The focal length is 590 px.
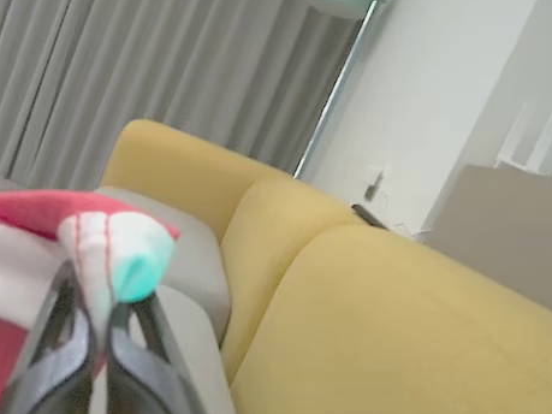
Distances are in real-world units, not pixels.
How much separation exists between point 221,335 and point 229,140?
1.95 meters

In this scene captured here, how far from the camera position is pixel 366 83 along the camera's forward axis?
284.5cm

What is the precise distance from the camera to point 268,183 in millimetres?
2289

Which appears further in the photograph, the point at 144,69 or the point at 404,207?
the point at 144,69

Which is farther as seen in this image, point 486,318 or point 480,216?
point 480,216

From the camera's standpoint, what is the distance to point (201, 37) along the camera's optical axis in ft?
10.89

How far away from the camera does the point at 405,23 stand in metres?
2.62

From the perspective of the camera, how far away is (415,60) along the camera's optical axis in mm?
2306

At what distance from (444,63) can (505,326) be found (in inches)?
56.94

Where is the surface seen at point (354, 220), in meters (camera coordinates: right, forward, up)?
(0.169, 1.476, -0.033)

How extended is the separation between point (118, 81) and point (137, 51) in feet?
0.64

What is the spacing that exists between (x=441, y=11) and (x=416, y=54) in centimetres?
15.5

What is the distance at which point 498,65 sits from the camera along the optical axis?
165.3 centimetres

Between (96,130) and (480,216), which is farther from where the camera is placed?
(96,130)

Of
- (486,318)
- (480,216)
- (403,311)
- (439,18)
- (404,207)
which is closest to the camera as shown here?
(486,318)

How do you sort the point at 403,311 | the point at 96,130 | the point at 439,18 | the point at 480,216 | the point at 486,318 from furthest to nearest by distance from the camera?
the point at 96,130
the point at 439,18
the point at 480,216
the point at 403,311
the point at 486,318

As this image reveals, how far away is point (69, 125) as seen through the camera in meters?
3.27

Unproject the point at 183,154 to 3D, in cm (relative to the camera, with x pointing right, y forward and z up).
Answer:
(-38.8, 255.7, 22.6)

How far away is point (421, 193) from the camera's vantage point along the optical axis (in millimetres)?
1744

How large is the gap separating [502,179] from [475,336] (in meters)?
0.81

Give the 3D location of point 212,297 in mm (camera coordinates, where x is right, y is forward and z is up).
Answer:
(-163, 1571, -238)

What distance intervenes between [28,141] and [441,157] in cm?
238.0

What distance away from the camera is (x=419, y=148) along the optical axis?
190.7cm
